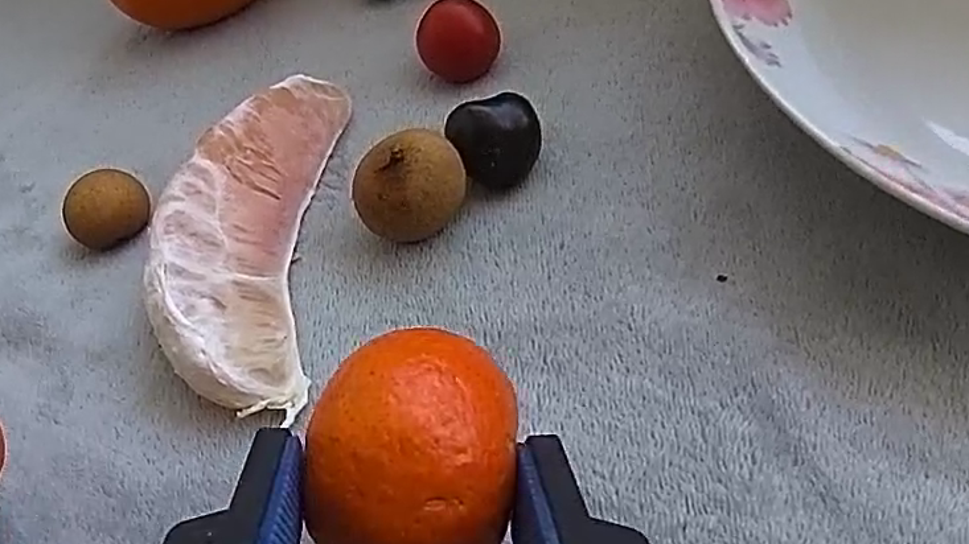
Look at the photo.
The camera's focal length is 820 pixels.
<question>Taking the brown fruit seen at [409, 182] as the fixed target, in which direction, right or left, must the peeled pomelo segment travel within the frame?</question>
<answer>right</answer>
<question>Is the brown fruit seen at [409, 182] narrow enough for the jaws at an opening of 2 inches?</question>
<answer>yes</answer>
